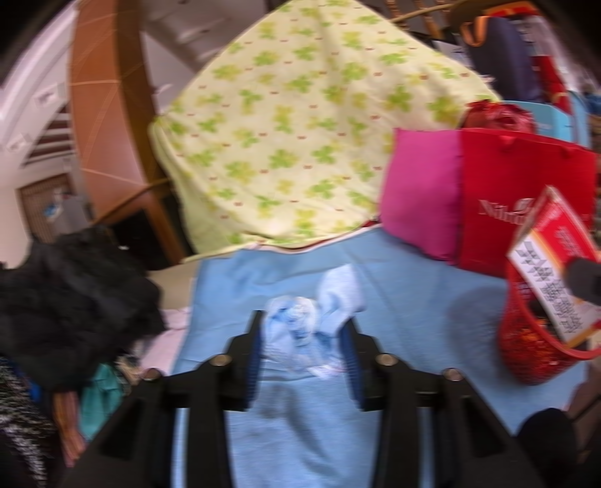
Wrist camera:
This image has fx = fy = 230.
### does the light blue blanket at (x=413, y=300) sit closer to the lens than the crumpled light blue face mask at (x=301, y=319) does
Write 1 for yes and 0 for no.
0

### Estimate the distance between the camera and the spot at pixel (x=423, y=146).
0.546 meters

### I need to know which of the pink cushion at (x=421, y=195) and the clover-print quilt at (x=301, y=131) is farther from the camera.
the clover-print quilt

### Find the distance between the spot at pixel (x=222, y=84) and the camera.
0.842 meters

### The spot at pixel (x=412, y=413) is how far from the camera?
0.051 meters

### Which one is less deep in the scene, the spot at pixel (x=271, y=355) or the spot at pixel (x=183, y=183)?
the spot at pixel (x=271, y=355)

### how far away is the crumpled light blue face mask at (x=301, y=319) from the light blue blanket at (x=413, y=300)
0.421 meters

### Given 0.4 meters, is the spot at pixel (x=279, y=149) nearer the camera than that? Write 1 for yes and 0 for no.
0

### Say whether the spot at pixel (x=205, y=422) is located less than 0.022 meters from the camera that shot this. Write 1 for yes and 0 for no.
0

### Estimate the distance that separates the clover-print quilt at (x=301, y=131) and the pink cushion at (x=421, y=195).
0.668 meters

